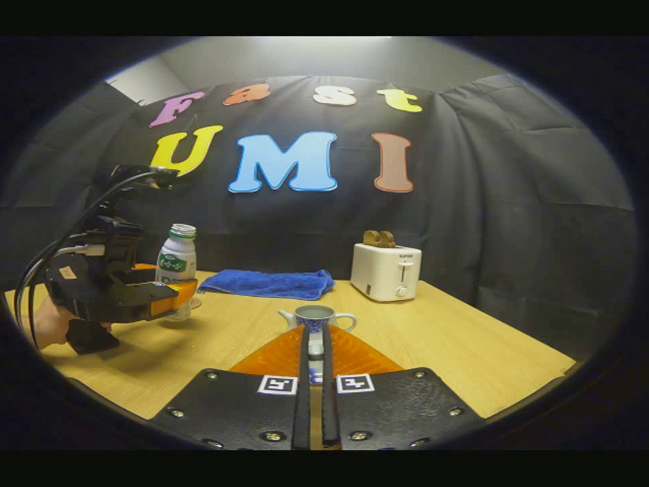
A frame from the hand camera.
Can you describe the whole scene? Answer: A wooden table holds a white toaster with bread in it, a folded blue towel and a small teapot with a spout and handle, while a gripper on the left holds a white bottle. Another gripper with orange fingers points in from the bottom. Behind the table, a black curtain displays colorful letters spelling "Fast UMI".
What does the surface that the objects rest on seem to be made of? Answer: It seems to be made of light-colored wood.
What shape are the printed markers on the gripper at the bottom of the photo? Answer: They are square.
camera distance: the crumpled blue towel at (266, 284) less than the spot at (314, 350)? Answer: no
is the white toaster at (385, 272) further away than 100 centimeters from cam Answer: no
